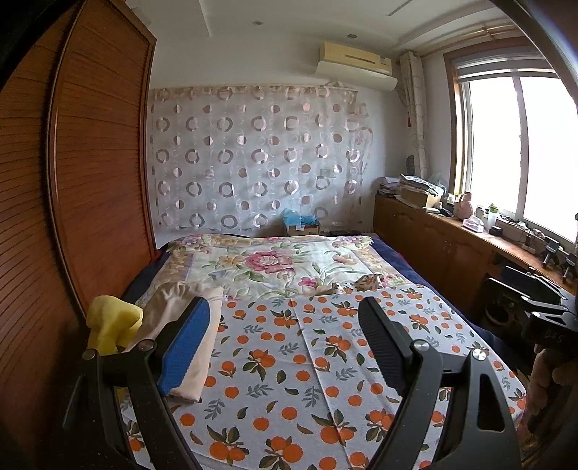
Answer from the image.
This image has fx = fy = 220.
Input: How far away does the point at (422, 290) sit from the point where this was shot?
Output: 48.0 centimetres
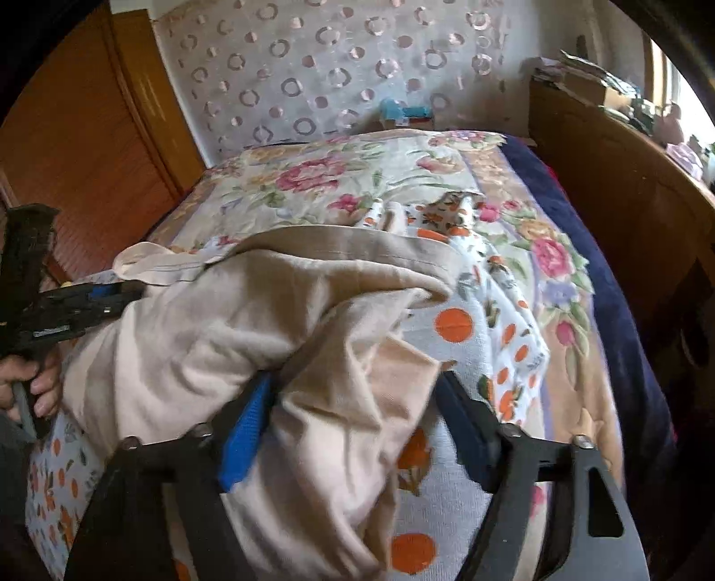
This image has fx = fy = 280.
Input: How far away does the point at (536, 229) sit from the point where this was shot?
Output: 53.4 centimetres
